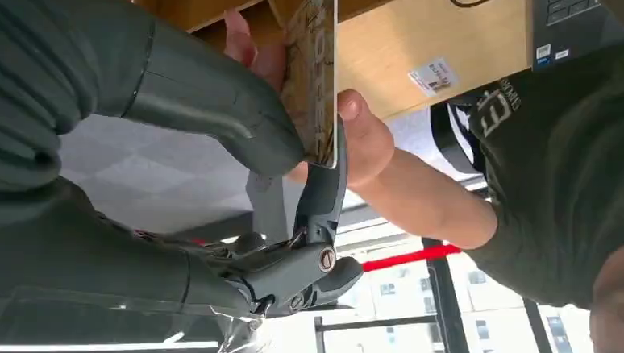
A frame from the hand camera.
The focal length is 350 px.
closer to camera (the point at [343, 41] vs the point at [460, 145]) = the point at [343, 41]
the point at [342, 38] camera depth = 44.9 centimetres
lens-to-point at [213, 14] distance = 29.7 centimetres
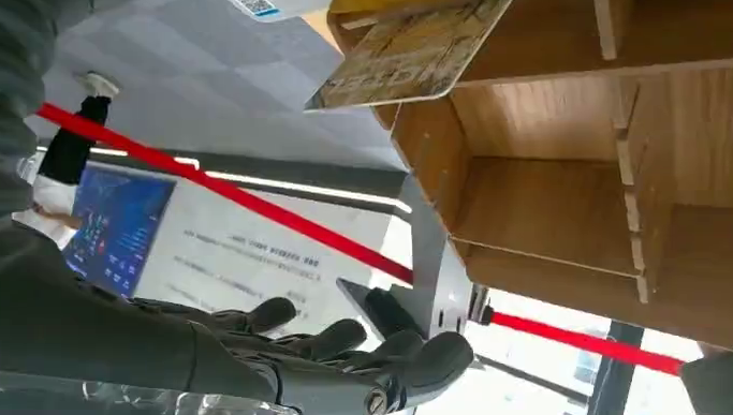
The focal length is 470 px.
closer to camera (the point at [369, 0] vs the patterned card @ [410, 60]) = the patterned card @ [410, 60]
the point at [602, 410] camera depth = 295.1 centimetres
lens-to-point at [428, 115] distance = 24.0 centimetres
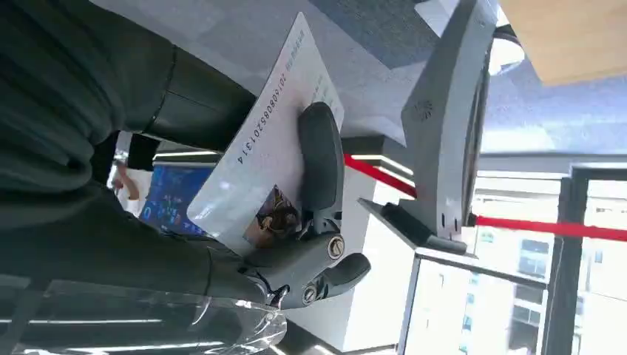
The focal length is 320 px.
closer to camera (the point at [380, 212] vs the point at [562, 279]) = the point at [380, 212]
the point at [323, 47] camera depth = 188.5 centimetres
